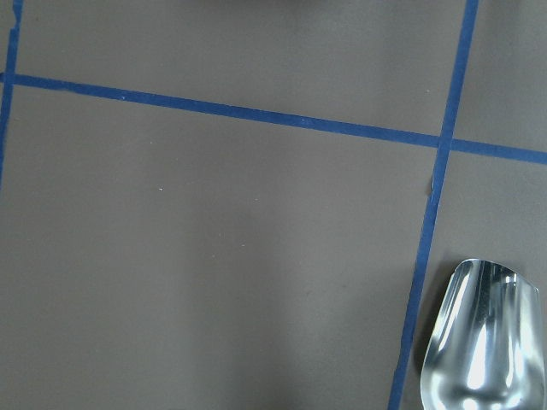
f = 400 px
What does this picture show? It shows a flat grey-brown surface crossed by blue lines, with a shiny, rounded metal object in the lower right corner.
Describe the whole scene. A plain grey-brown surface fills the view, with thin blue lines crossing it to form a grid. A shiny silver object with a curved, tapered shape is at the lower right, beside one of the lines. The rest of the surface is mostly bare, with soft shadows and a few small specks.
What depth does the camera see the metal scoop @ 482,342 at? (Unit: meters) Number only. 0.334
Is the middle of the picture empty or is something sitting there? The middle of the picture is empty.
